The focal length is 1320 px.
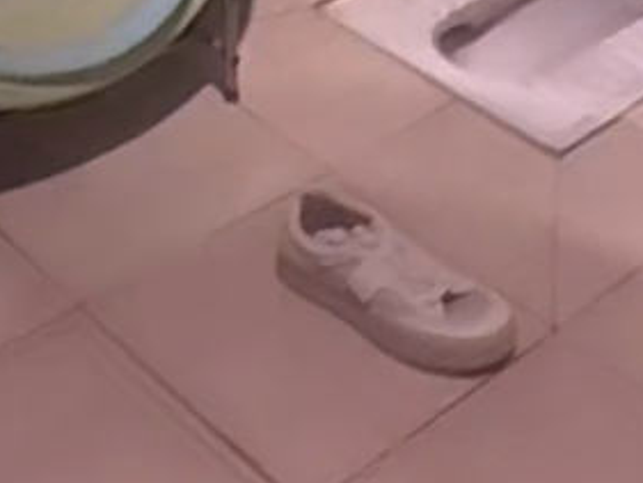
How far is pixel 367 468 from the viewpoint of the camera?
41.29 inches

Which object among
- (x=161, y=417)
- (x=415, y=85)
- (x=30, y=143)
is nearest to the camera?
(x=161, y=417)

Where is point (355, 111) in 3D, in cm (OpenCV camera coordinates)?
(3.7, -13.8, 140.5)

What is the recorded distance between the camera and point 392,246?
113.0 centimetres

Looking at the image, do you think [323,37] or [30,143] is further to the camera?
[323,37]

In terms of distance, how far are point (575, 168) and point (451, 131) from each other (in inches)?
5.32

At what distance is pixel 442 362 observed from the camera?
1.117 metres

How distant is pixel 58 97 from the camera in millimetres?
1261

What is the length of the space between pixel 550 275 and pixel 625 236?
0.098m

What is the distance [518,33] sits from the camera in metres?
1.587

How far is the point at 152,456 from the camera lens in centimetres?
107.9

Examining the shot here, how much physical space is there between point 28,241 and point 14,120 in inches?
4.46

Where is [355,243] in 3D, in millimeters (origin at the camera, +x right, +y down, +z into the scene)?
(30, 2, 1141)

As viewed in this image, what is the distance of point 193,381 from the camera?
1.135 metres

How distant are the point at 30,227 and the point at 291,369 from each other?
0.304 m

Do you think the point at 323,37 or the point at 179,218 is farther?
the point at 323,37

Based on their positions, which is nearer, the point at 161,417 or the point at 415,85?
the point at 161,417

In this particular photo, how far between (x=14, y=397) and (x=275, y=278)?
0.823ft

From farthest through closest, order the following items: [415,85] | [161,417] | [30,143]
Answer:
[415,85], [30,143], [161,417]

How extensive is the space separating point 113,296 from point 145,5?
0.947 feet

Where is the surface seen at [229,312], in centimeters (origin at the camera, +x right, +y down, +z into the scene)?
(-8.1, 6.4, 118.3)

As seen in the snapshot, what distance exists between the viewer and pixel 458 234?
1.276 meters

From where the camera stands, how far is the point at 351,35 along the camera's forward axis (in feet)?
4.857
